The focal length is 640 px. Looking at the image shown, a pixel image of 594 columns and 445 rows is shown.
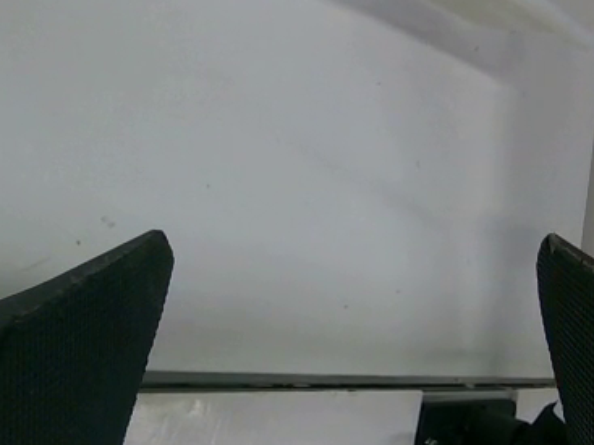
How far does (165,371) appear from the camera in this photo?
0.420 metres

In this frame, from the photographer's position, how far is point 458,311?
0.652m

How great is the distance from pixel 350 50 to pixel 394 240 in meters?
0.172

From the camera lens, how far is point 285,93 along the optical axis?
467 millimetres

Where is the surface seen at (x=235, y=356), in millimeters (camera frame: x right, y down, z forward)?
(-41, 92, 456)

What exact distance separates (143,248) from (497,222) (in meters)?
0.615

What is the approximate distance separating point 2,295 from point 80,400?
0.865ft

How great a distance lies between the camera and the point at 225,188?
0.438 meters

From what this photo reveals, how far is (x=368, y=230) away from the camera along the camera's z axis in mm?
544

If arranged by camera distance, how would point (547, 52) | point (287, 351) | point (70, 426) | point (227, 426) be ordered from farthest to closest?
point (547, 52) > point (287, 351) > point (227, 426) > point (70, 426)

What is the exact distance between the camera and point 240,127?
0.441 meters

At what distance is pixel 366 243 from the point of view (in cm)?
54.4

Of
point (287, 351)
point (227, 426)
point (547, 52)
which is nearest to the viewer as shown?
point (227, 426)

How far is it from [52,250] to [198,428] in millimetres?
153

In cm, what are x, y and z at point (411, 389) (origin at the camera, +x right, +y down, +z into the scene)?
(10.8, 15.5, 59.7)

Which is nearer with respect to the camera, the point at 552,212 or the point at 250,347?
the point at 250,347

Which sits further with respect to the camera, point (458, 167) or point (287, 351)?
point (458, 167)

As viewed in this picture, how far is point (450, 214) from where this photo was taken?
630 millimetres

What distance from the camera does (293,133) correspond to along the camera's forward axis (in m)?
0.476

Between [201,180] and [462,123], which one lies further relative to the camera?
[462,123]

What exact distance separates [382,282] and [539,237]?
0.311m

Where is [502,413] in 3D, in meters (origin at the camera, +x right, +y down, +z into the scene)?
(0.233, 0.216, 0.714)

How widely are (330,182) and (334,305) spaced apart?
9.9 centimetres
